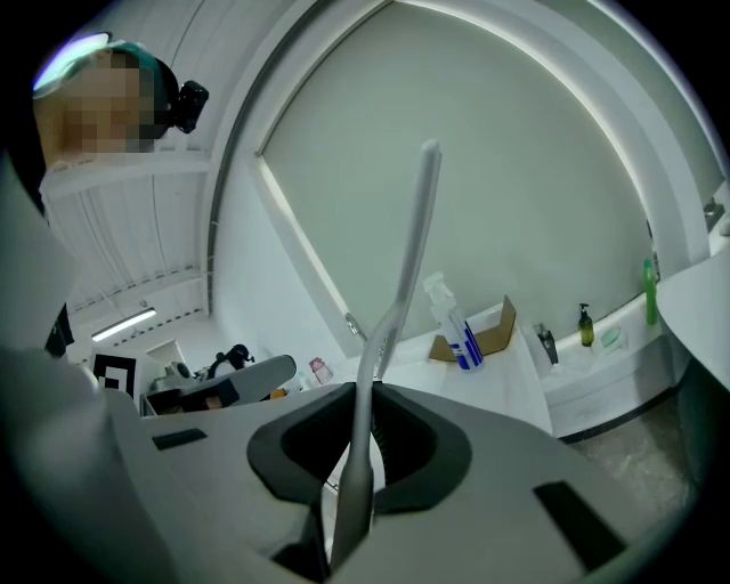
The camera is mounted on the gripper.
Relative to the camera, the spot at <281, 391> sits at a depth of 150.1 centimeters.
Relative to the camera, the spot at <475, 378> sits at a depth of 32.4 centimeters.
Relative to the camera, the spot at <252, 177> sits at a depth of 97.5 centimeters.
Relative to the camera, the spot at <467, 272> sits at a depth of 64.3 centimeters.
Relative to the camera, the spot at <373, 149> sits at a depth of 67.9 centimeters.
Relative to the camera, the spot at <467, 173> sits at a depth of 52.9 centimeters.
